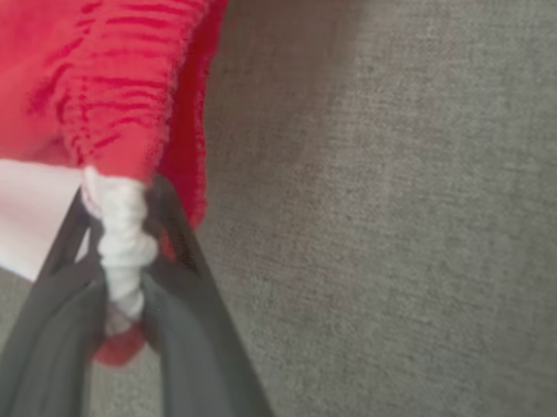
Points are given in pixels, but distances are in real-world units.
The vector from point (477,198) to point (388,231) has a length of 1.9 cm.
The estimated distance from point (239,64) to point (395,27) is 4.3 cm.
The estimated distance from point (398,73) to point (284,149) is 3.3 cm.
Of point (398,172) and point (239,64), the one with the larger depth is point (239,64).
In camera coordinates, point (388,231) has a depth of 13.4 cm.
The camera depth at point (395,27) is 15.0 cm.
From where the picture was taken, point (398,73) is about 14.5 cm away.
